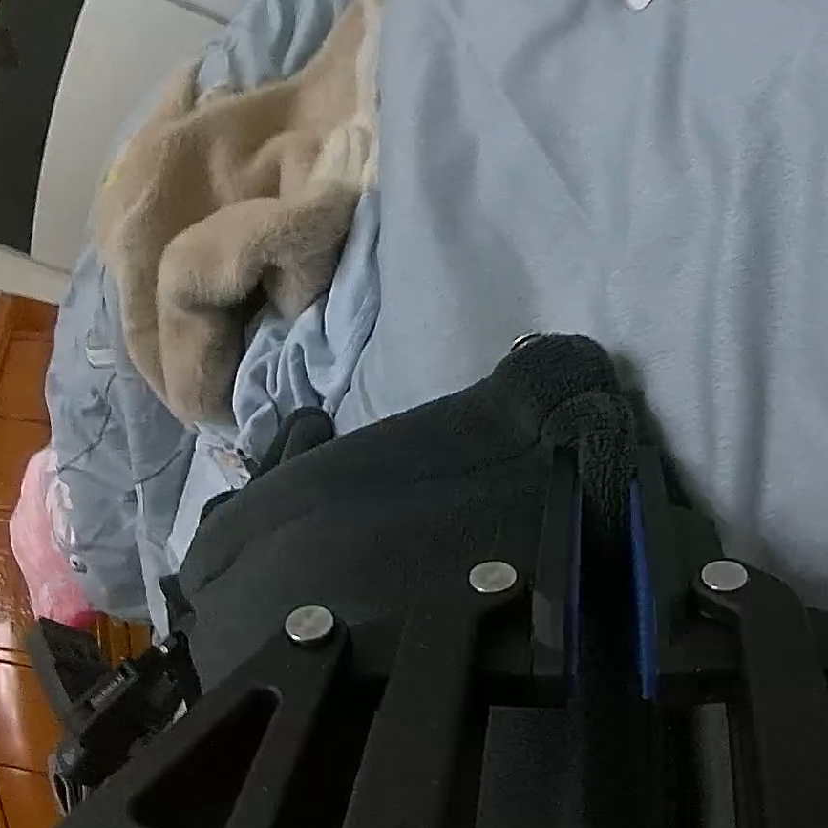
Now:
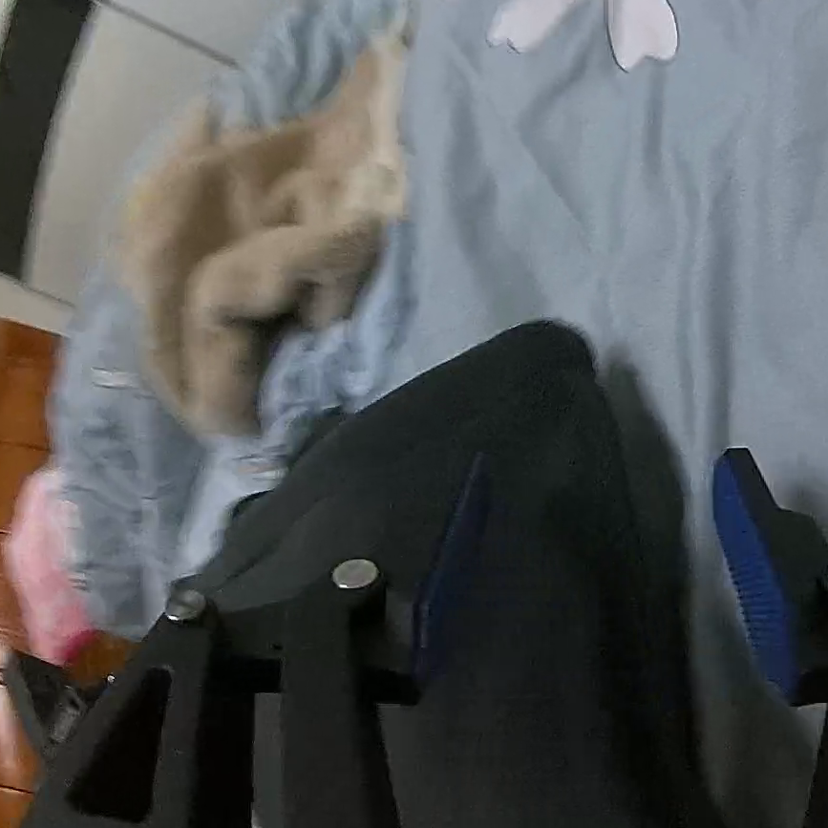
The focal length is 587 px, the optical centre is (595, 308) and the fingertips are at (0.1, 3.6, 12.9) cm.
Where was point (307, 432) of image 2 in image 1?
[277, 432]
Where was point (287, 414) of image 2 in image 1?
[255, 411]
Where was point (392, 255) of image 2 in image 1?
[363, 233]
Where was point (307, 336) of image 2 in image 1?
[277, 323]
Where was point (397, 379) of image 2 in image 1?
[368, 378]
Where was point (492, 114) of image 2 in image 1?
[474, 64]
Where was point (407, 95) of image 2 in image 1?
[382, 46]
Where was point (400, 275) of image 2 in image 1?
[371, 257]
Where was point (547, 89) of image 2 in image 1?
[540, 33]
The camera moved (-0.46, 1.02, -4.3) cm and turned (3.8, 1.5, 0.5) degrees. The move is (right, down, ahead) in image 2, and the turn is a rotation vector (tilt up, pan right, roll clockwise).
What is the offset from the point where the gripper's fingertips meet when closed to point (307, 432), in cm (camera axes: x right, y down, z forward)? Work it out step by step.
Match in image 1: (277, 432)
Lens distortion: too large to triangulate
Depth by eye ≈ 28.2 cm
Right of the camera ≈ -15.5 cm
Down from the camera ≈ 6.6 cm
From the fingertips = (right, down, depth) - fingertips = (-15.5, 6.6, 28.2) - (0.1, 3.6, 12.9) = (-15.6, 3.0, 15.3) cm
Between the fingers? no
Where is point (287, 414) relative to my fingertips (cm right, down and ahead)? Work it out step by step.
Match in image 1: (255, 411)
Lens distortion: too large to triangulate
Depth by eye ≈ 28.1 cm
Right of the camera ≈ -16.6 cm
Down from the camera ≈ 5.7 cm
From the fingertips = (right, down, depth) - fingertips = (-16.6, 5.7, 28.1) - (0.1, 3.6, 12.9) = (-16.7, 2.1, 15.2) cm
Between the fingers? no
